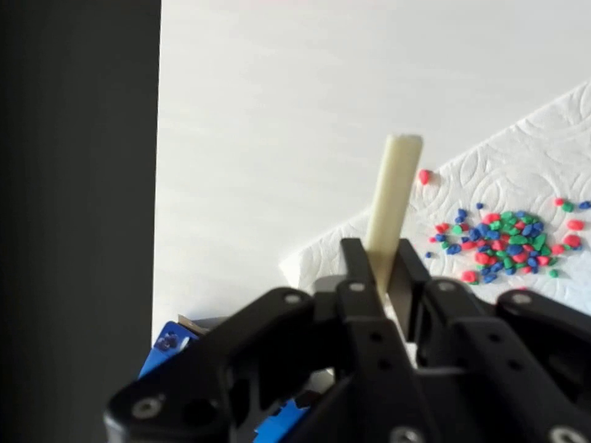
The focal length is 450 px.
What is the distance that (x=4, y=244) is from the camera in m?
0.678

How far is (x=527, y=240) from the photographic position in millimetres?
298

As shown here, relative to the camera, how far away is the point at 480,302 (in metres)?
0.128

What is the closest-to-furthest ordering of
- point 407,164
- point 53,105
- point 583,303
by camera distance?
point 407,164, point 583,303, point 53,105

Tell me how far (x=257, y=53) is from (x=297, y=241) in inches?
5.40

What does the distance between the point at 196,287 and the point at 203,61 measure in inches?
7.00

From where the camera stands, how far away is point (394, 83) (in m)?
0.295

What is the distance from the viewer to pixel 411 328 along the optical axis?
5.53 inches

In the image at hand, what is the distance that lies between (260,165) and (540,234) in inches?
7.71

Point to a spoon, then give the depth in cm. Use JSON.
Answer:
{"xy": [396, 191], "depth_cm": 14.5}

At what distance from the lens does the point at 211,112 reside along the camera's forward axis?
0.331 meters

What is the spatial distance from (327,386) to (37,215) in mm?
504

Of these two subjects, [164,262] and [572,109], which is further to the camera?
[164,262]

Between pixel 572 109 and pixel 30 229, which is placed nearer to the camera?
pixel 572 109

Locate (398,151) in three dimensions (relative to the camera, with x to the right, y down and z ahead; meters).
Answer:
(0.032, -0.022, 0.140)

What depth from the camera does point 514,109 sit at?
282mm

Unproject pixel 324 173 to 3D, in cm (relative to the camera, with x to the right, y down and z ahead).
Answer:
(2.0, -3.4, 32.2)

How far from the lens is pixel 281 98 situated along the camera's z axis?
0.315 m
